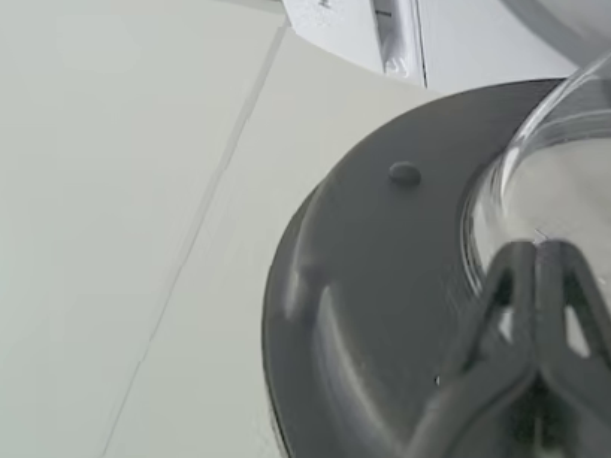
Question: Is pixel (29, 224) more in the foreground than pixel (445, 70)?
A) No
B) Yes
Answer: A

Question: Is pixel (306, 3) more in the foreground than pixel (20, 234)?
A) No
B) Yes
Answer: B

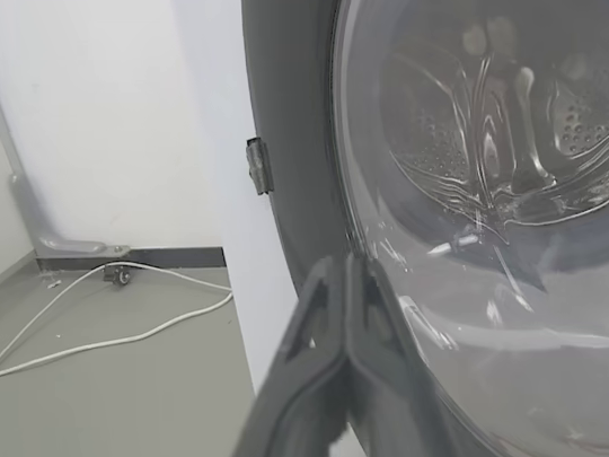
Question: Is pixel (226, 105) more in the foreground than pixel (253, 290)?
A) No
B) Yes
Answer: B

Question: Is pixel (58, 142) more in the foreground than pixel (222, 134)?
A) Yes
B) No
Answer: B

